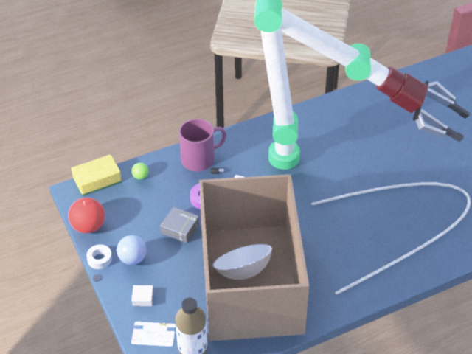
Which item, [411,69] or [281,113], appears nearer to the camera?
[281,113]

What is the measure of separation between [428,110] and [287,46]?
0.772 m

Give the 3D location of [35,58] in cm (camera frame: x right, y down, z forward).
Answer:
(-81.9, -48.2, 368.2)

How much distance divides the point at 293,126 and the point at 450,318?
103.1cm

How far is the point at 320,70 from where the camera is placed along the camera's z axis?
3.619m

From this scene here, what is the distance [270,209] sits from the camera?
6.689 feet

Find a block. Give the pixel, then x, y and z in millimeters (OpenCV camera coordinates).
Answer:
(142, 296), at (-200, 255, 1933)

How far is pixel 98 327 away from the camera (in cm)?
279.7

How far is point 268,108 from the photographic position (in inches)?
136.50

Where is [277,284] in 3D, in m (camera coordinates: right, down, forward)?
(0.091, 0.234, 1.972)

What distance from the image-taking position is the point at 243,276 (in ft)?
6.290

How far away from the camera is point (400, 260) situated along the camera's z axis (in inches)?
79.27

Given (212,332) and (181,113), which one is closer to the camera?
(212,332)

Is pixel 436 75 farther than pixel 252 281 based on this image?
Yes

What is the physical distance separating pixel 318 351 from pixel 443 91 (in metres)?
0.975

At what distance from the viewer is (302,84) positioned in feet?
11.685

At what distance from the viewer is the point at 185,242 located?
2056mm

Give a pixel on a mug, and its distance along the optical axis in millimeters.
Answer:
(200, 150), 2157 millimeters

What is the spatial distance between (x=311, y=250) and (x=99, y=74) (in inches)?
71.65
